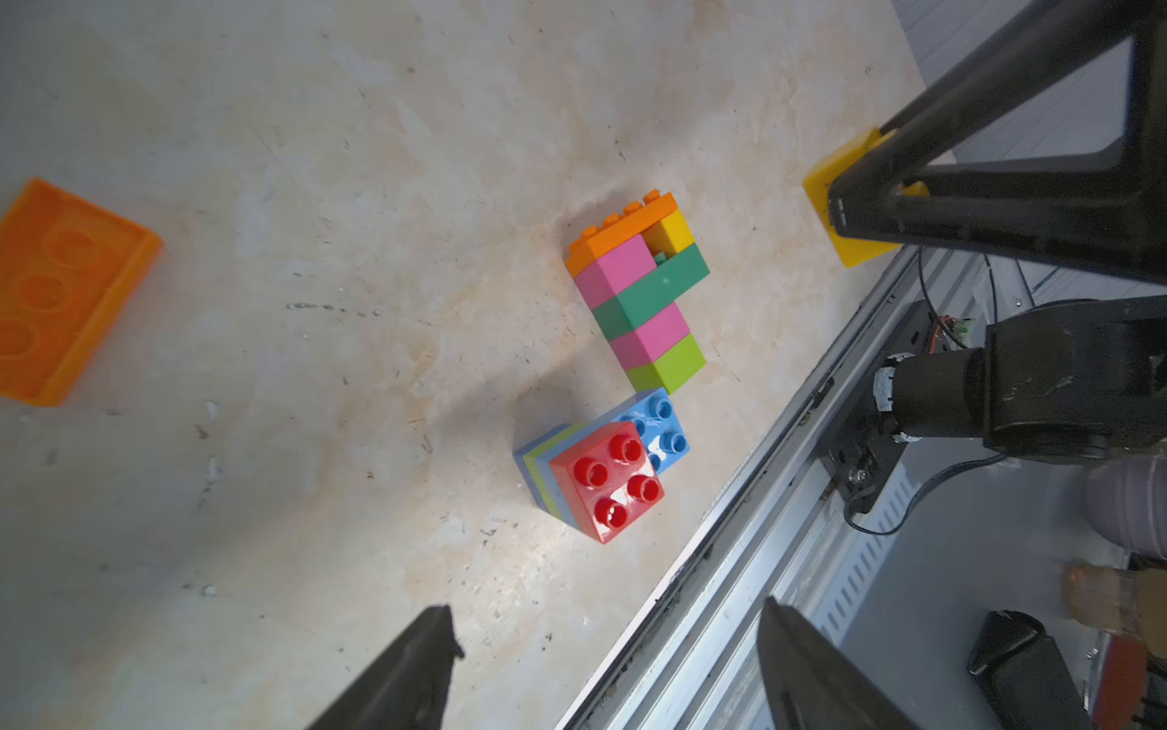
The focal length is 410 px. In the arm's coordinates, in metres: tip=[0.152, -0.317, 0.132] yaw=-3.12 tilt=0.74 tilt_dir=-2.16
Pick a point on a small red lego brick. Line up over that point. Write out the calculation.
Small red lego brick: at (605, 475)
Spot straight below the gripper: (485, 524)
Gap right in the image ≈ 0.025 m
Gap up in the image ≈ 0.026 m
Image right, in the arm's axes = (cos(yaw), sin(yaw)) = (cos(-3.12), sin(-3.12)) = (-1.000, -0.022)
Image up, in the arm's axes = (-sin(yaw), cos(yaw)) = (0.022, -1.000)
Move = gap right · image right + gap up · image up = 0.025 · (-1.000, -0.022) + 0.026 · (0.022, -1.000) = (-0.024, -0.027) m
Target = tip + move = (0.152, -0.317) + (-0.024, -0.027) = (0.128, -0.344) m
Length of the move = √((-0.024)² + (-0.027)²) = 0.036 m
Lined up already (within 0.02 m)? 0.036 ≥ 0.02, so no
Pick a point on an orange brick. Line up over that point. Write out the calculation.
Orange brick: at (626, 224)
Spot straight below the gripper: (485, 524)
Gap right in the image ≈ 0.059 m
Gap up in the image ≈ 0.140 m
Image right, in the arm's axes = (cos(yaw), sin(yaw)) = (cos(-3.12), sin(-3.12)) = (-1.000, -0.022)
Image up, in the arm's axes = (-sin(yaw), cos(yaw)) = (0.022, -1.000)
Move = gap right · image right + gap up · image up = 0.059 · (-1.000, -0.022) + 0.140 · (0.022, -1.000) = (-0.056, -0.141) m
Target = tip + move = (0.152, -0.317) + (-0.056, -0.141) = (0.096, -0.458) m
Length of the move = √((-0.056)² + (-0.141)²) = 0.152 m
Lined up already (within 0.02 m)? 0.152 ≥ 0.02, so no
